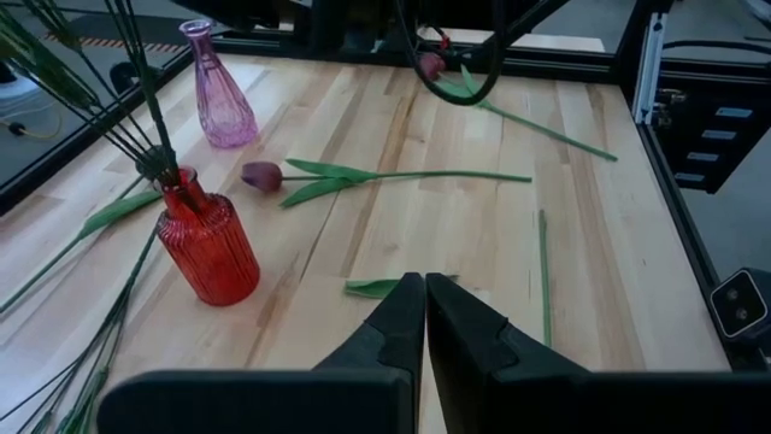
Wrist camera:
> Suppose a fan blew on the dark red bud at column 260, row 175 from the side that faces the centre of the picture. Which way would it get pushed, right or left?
left
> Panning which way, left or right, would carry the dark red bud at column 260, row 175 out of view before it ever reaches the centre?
right
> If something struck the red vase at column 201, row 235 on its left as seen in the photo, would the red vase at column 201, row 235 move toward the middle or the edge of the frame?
the middle
